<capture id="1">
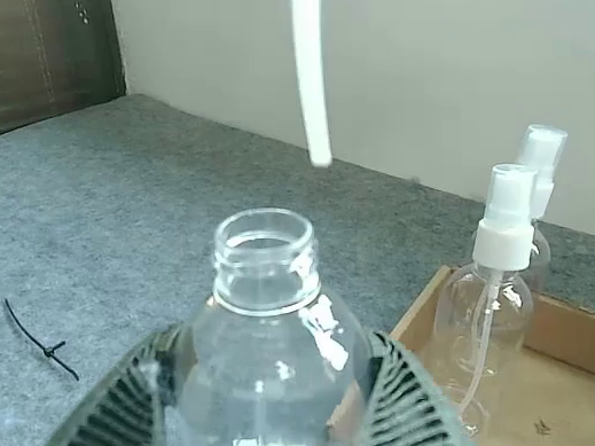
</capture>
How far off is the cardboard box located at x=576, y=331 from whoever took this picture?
Approximately 30 centimeters.
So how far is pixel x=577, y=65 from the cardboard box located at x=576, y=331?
Approximately 21 centimeters.
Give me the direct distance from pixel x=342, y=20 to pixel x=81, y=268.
Approximately 33 centimeters.
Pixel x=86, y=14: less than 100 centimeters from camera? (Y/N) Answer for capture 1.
Y.
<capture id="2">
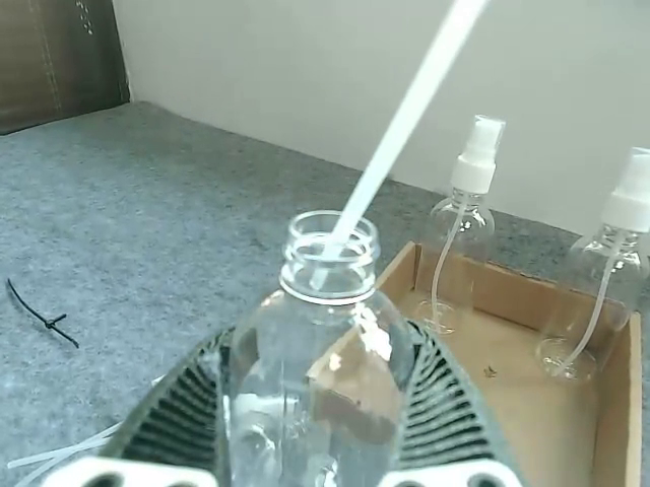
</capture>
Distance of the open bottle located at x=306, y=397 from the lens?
Approximately 10 centimeters.
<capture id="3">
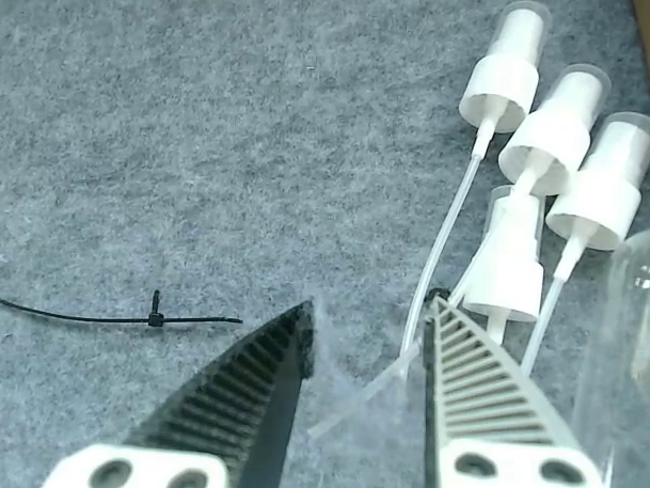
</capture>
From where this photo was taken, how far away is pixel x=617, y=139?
Approximately 15 centimeters.
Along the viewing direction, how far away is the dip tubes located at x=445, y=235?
Approximately 16 centimeters.
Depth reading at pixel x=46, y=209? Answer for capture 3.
Approximately 21 centimeters.
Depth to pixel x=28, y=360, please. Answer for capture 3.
Approximately 20 centimeters.
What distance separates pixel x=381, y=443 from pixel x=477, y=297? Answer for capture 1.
Approximately 16 centimeters.
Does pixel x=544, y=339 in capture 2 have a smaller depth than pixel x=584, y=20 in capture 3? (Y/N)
N.
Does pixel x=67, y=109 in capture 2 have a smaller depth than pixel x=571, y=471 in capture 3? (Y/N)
N.
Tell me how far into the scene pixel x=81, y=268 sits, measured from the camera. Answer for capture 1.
Approximately 40 centimeters.
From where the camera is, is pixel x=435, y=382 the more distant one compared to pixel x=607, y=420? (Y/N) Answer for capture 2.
N.
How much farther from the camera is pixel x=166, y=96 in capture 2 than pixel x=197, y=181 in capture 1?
16 centimeters.
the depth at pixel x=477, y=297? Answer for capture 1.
Approximately 24 centimeters.
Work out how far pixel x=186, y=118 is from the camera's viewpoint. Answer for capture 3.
Approximately 20 centimeters.
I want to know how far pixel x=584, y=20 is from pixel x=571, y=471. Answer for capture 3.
Approximately 17 centimeters.
